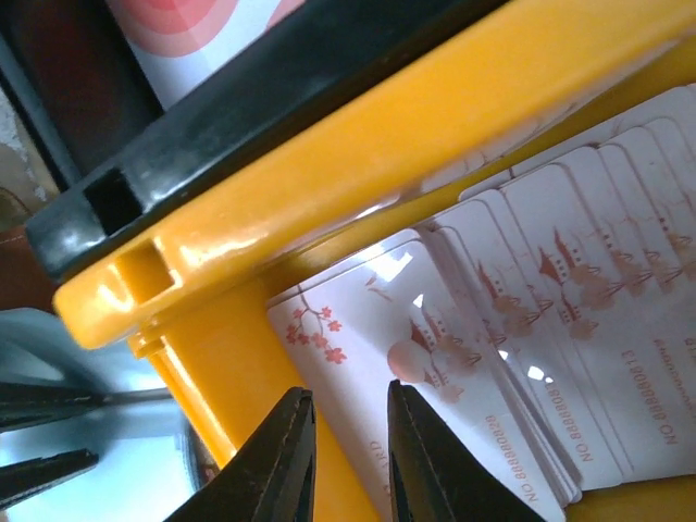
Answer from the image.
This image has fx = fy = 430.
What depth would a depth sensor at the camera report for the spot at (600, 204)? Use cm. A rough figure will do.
10
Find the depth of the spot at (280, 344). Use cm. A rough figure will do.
12
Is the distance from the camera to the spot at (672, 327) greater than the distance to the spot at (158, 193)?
Yes
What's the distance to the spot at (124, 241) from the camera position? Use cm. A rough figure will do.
8
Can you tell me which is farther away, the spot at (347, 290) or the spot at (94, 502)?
spot at (94, 502)
